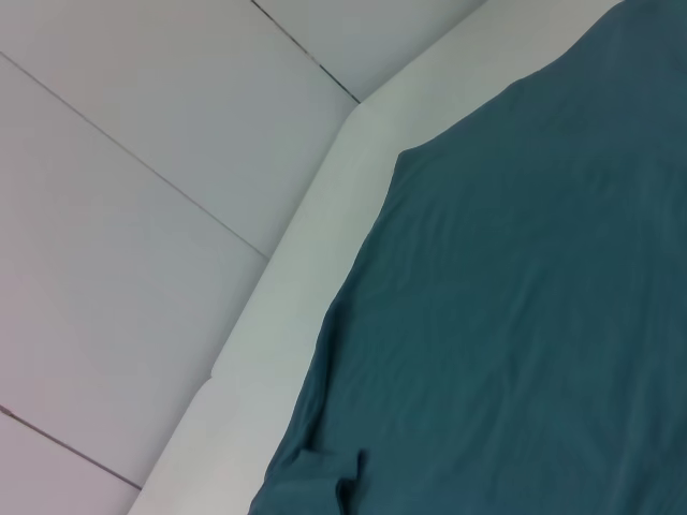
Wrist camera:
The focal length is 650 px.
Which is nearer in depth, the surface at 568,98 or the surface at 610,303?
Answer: The surface at 610,303.
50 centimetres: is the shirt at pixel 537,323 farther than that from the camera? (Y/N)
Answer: N.
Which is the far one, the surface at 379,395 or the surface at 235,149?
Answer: The surface at 235,149.
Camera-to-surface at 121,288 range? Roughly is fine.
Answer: Approximately 88 centimetres.
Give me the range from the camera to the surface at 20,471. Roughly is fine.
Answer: Approximately 76 centimetres.
